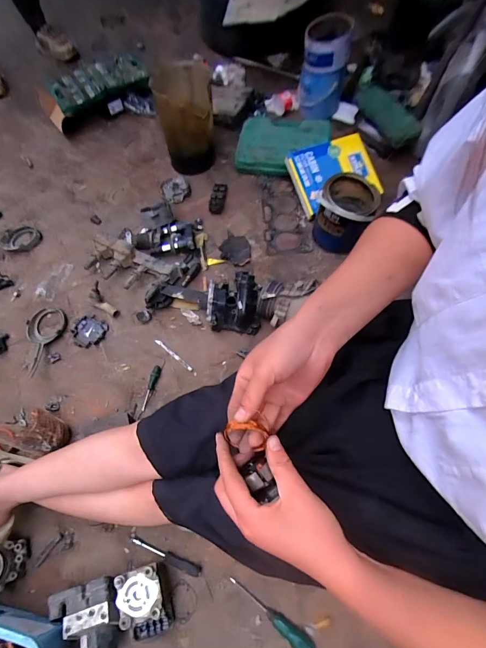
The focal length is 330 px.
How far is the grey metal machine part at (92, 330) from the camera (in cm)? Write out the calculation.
Opposite edges: (71, 329), (109, 329)
Real size: about 10.7 cm
Size in pixels = 109 - 71 = 38 px
Distance = focal length * real size / size in pixels = 330 * 10.7 / 38 = 92.9 cm
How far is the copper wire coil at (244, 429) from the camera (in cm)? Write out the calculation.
Opposite edges: (225, 428), (268, 437)
Real size: about 4.3 cm
Size in pixels = sqrt((268 - 225)^2 + (437 - 428)^2) = 44 px
Distance = focal length * real size / size in pixels = 330 * 4.3 / 44 = 32.2 cm
